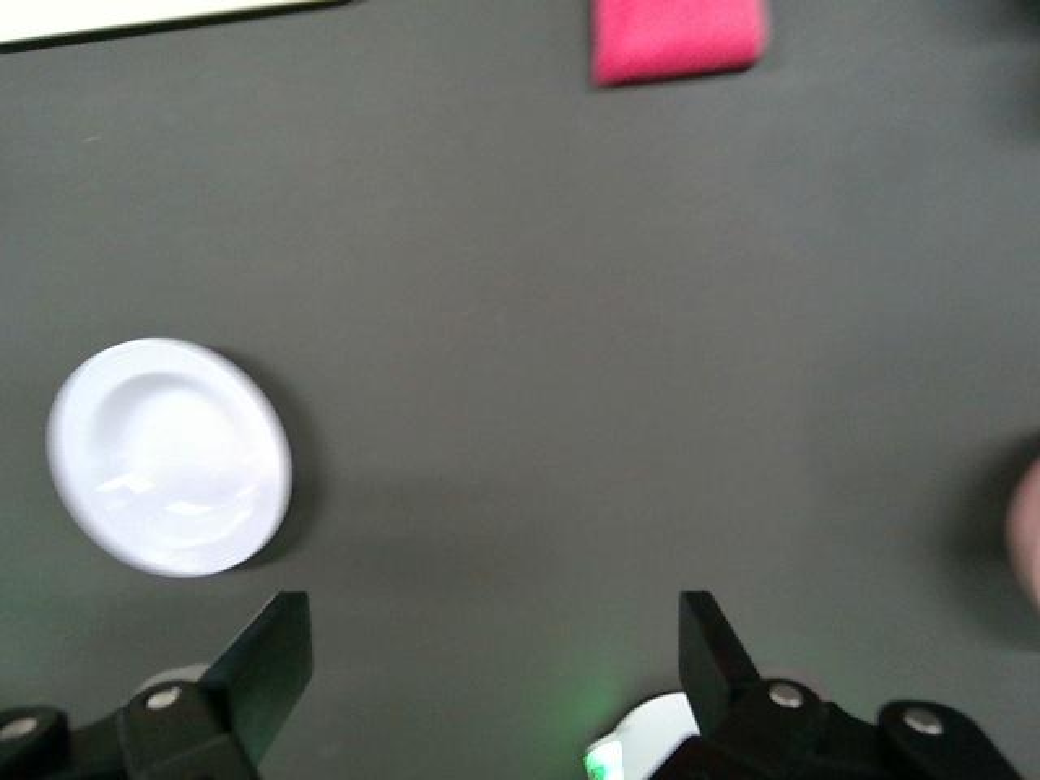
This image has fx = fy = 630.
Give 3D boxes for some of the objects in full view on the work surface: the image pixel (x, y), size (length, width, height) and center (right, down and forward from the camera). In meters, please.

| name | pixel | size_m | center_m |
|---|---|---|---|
| white plate | [166, 454] | [0.220, 0.213, 0.034] | [-0.309, 0.060, 0.569] |

